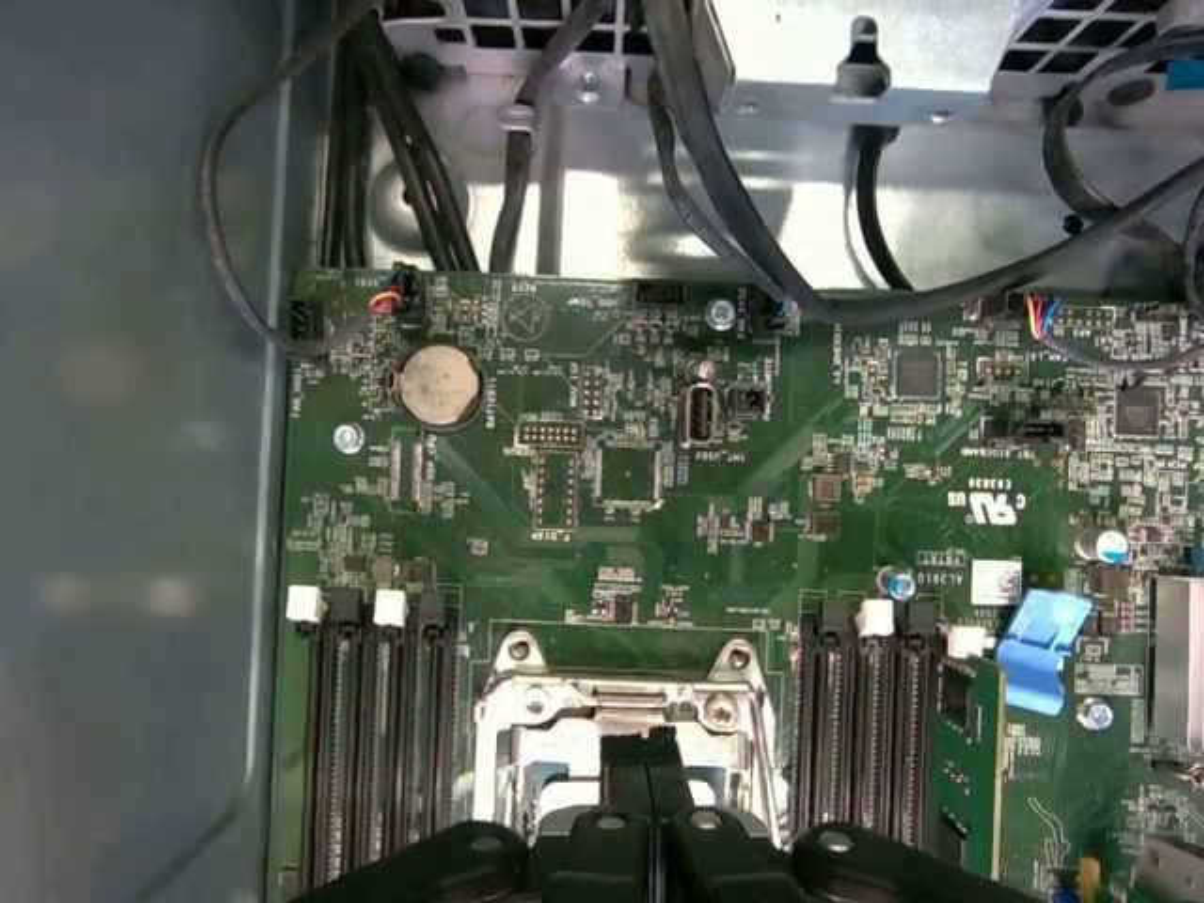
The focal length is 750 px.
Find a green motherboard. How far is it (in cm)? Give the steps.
Location: (636, 475)
Edges: (282, 585), (1151, 589)
Size in pixels = √((1151 - 282)² + (589 - 585)²) = 869 px
Real size ≈ 22.4 cm
Distance = focal length · real size / size in pixels = 750 · 22.4 / 869 = 19.3 cm
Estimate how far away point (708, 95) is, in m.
0.125
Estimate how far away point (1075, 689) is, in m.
0.191
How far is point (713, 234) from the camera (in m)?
0.140
